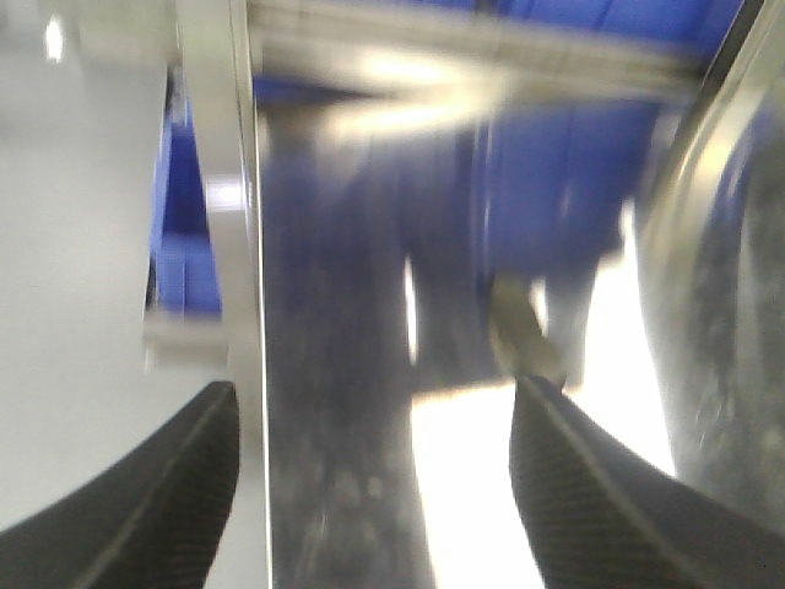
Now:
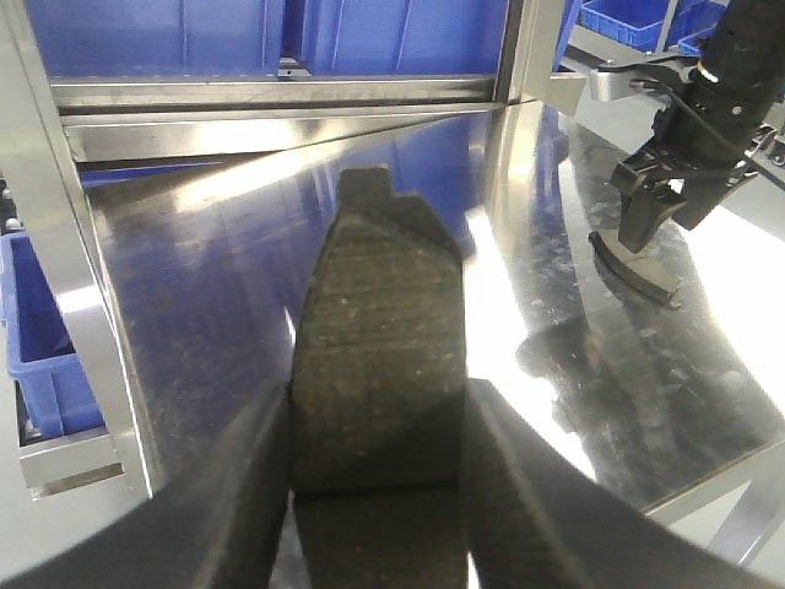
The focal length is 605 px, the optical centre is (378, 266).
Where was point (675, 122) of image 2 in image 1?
out of view
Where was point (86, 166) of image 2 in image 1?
[261, 73]
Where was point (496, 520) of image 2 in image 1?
on the gripper
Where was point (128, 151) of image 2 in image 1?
[303, 66]
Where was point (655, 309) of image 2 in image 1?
out of view
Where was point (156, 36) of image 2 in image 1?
out of view
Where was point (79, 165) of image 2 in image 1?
[254, 71]
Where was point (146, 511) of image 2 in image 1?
on the gripper
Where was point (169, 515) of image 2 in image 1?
on the gripper
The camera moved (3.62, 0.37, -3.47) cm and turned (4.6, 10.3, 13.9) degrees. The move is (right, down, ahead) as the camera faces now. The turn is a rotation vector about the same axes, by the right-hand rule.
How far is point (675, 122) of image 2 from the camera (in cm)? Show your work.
Same point in image 1: out of view, so can't triangulate
Depth ≈ 44.6 cm
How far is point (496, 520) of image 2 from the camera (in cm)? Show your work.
Same point in image 1: it moves with the camera, so can't triangulate
Depth ≈ 8.3 cm
